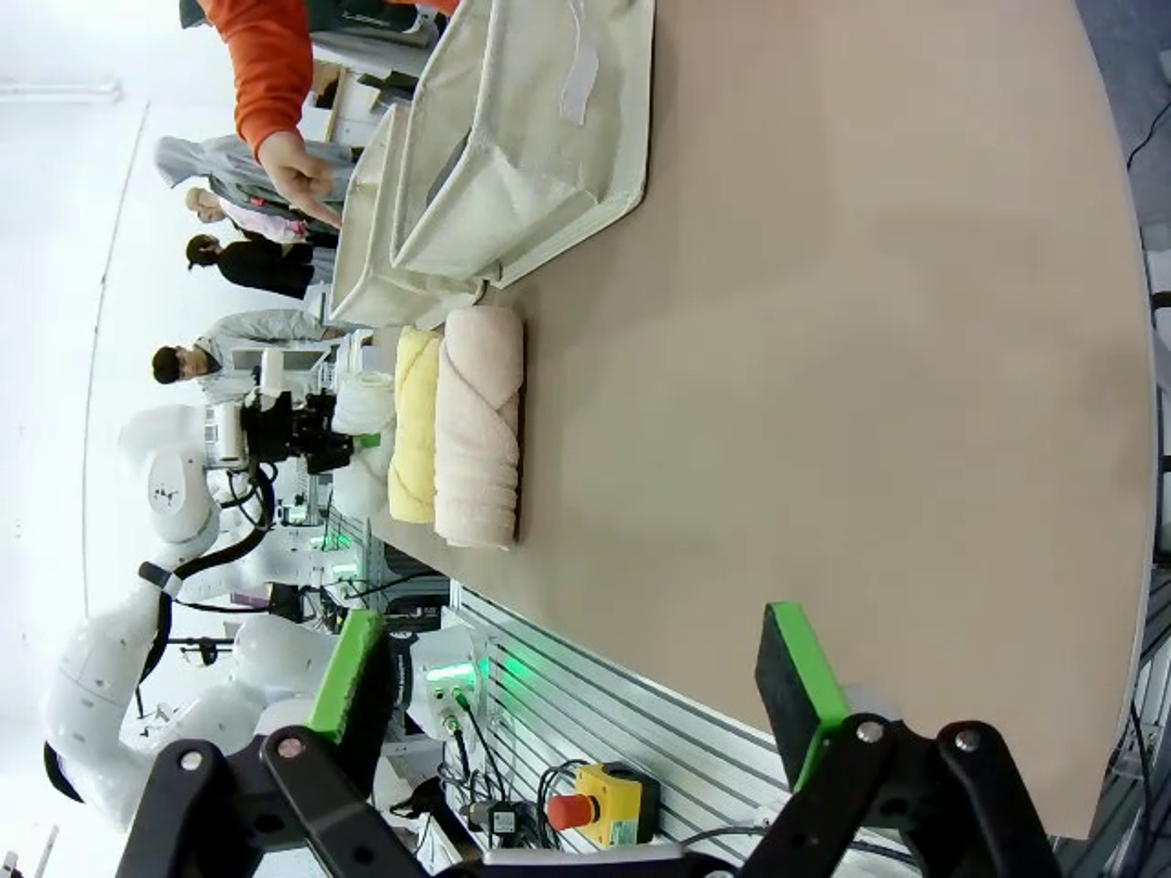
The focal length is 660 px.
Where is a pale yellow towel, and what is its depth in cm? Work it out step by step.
Position in the image: (416, 366)
Opposite edges: (410, 522), (417, 330)
Span in pixels = √((417 − 410)² + (522 − 330)²) = 192 px
Physical span ≈ 21.4 cm
Depth = focal length × physical span ÷ span in pixels = 660 × 21.4 ÷ 192 = 73.6 cm
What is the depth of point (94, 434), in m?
4.002
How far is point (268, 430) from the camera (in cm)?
75.7
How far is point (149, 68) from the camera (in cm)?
374.8
